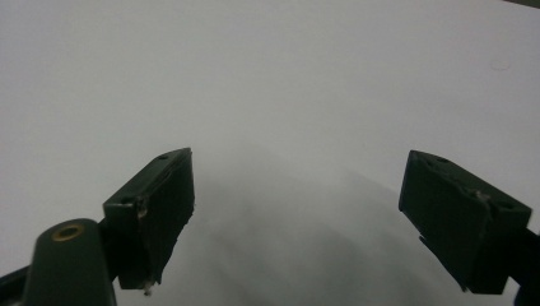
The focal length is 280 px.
Operator: Give the depth of pixel (x=336, y=209) relative to the camera. Give it in m.
Robot: 0.139 m
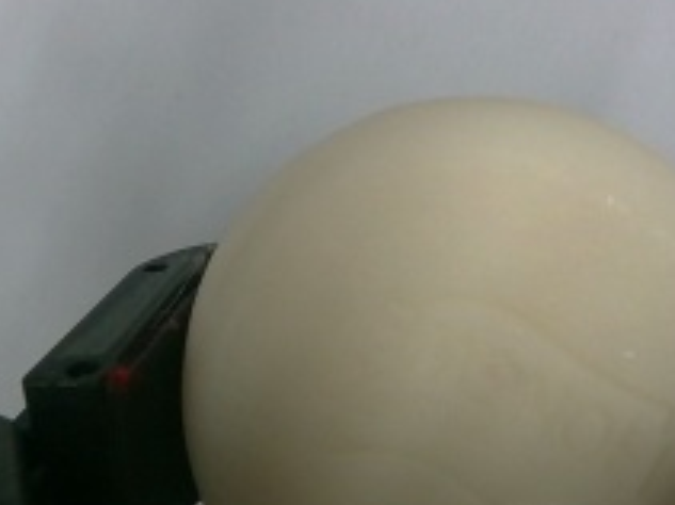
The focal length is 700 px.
Operator: Give the depth of pixel (x=551, y=30) relative to the camera. Give it in m.
Robot: 0.159 m
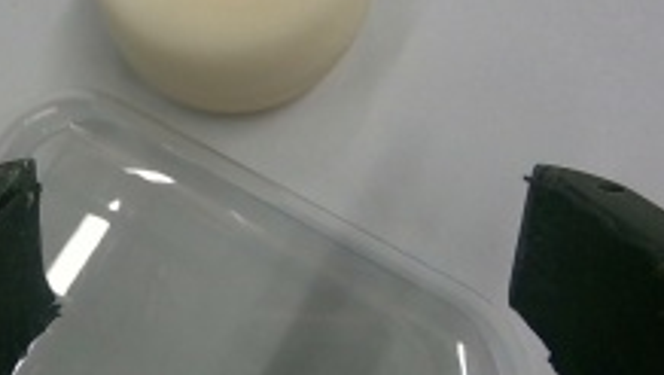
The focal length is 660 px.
Operator: Give the depth of pixel (x=656, y=120) relative to the camera. Give it in m.
Robot: 0.175 m
